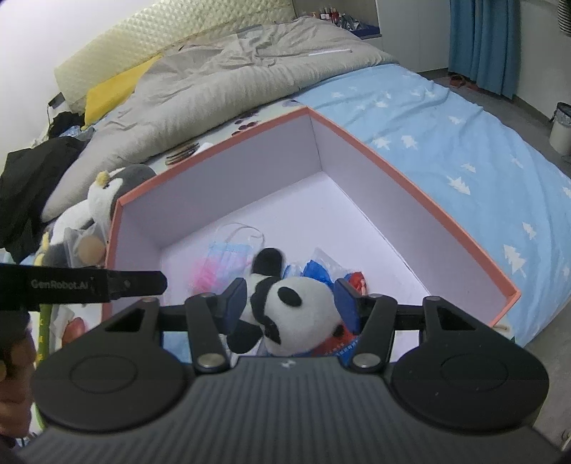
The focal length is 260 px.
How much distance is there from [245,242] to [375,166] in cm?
20.8

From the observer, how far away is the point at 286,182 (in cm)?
41.8

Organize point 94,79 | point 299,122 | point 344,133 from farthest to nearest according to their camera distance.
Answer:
1. point 94,79
2. point 299,122
3. point 344,133

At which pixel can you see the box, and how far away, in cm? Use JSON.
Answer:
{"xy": [380, 190], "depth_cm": 26.6}

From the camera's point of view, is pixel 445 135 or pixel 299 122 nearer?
pixel 299 122

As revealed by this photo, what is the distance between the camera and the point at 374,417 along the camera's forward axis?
38 millimetres

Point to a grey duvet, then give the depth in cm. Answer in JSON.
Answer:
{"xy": [221, 82], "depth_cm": 60.2}

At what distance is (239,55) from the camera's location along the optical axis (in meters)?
0.815

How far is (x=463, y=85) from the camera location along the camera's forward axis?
160.4 centimetres

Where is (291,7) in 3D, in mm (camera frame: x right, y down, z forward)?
(12, -1514, 1440)

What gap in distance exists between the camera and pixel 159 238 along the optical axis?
38.8 centimetres

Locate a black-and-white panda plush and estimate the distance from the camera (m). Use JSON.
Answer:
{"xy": [303, 311], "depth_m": 0.135}

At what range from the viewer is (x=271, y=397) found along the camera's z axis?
0.045 meters

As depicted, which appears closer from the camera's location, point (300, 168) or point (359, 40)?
point (300, 168)

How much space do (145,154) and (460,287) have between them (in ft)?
2.236

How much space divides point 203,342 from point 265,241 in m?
0.300

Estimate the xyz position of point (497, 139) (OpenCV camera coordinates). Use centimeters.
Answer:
(41.1, -15.9, 38.7)

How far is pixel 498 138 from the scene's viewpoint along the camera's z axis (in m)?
0.390

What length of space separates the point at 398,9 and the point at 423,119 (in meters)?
1.532

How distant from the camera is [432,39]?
58.37 inches
